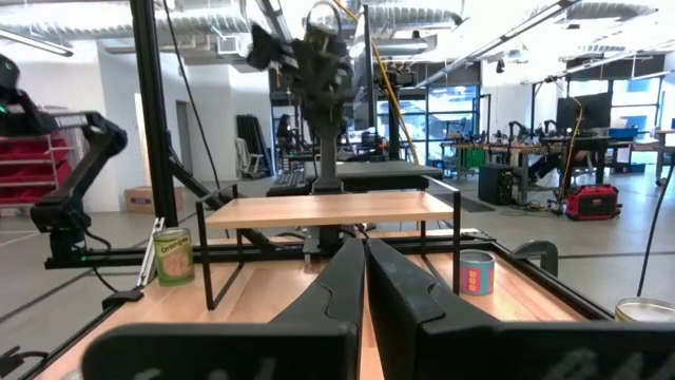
Q1. How far away does the point at x=230, y=140 sit from the point where this was shot? Answer in m. Leave out the unit.
A1. 5.6

Q2. Determine whether the point at x=475, y=308 is positioned at a distance of less than 0.1 metres from the camera.
A2. Yes.

Q3. Between the point at x=441, y=39 and the point at x=40, y=316, which is nearer the lens?
A3. point at x=40, y=316

Q4. Can you tell how far the point at x=656, y=125 is from the camera? Answer in m. Leave out the unit.
A4. 5.0

Q5. distance from camera to the point at x=115, y=109? Answer in m. Leave out the unit.
A5. 5.1

Q6. Less than 1 metre from the camera: is that where the point at x=533, y=302 is?
A6. Yes.

Q7. What distance is there between the point at x=441, y=39 and the point at x=115, y=109? Answer in m. Leave out the unit.
A7. 5.0

